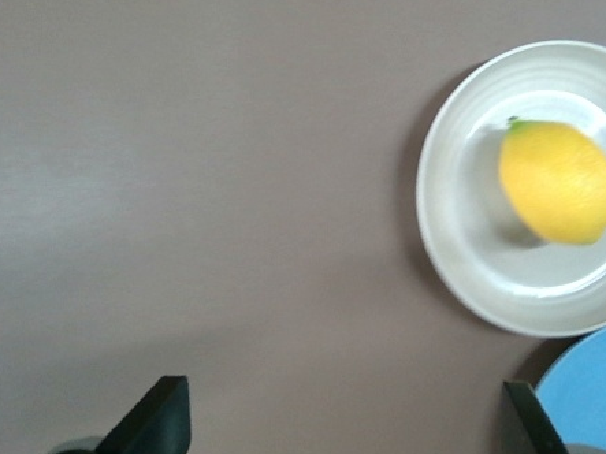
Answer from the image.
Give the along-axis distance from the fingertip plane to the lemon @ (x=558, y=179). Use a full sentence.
The along-axis distance from the fingertips to the lemon @ (x=558, y=179) works out to 15.2 centimeters.
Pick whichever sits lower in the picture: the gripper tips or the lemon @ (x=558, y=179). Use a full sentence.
In the picture, the gripper tips appear lower than the lemon @ (x=558, y=179).
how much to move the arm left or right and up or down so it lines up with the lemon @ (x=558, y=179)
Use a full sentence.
The alignment correction needed for the lemon @ (x=558, y=179) in the end effector's frame is 11.5 centimeters to the right and 6.4 centimeters up.
